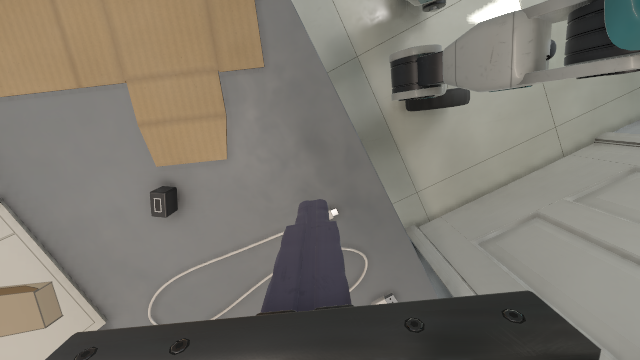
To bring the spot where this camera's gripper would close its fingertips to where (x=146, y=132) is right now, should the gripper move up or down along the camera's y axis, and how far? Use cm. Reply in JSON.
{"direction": "up", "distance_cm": 7.6}

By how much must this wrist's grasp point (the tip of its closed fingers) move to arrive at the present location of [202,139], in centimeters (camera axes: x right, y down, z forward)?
(-11.9, -6.9, 7.2)

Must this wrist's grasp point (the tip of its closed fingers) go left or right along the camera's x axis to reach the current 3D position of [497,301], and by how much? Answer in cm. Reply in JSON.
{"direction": "right", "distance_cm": 5.1}

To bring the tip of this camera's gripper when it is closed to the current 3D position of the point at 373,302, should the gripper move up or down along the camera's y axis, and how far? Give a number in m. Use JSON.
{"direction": "down", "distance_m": 0.124}

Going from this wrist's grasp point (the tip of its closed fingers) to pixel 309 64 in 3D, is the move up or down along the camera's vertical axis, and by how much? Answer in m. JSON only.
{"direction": "up", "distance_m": 0.142}

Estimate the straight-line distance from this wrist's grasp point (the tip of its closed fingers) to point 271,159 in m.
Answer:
0.105

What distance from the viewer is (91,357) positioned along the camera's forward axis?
66 millimetres

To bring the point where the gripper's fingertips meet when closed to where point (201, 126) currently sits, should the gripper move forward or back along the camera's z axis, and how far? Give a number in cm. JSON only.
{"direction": "forward", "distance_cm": 6.9}

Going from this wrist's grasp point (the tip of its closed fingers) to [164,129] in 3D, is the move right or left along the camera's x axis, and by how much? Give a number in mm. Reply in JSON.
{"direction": "left", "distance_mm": 158}

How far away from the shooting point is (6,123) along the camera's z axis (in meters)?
0.276

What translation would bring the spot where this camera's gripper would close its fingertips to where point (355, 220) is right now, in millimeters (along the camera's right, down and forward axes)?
(45, 20, 98)

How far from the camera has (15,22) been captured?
0.251m

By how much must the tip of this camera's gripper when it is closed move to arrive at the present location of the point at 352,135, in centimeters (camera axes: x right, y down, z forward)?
(3.9, -7.4, 7.4)

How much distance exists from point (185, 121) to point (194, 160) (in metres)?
0.041

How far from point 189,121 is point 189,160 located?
1.62 inches

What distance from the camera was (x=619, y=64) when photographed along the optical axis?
0.352 meters

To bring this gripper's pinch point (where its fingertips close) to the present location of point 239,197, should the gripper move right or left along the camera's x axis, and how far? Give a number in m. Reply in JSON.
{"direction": "left", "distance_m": 0.086}

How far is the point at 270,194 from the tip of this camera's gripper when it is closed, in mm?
104

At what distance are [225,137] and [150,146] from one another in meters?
0.081

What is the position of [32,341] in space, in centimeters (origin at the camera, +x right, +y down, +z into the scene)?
(-30.5, 17.1, 28.1)
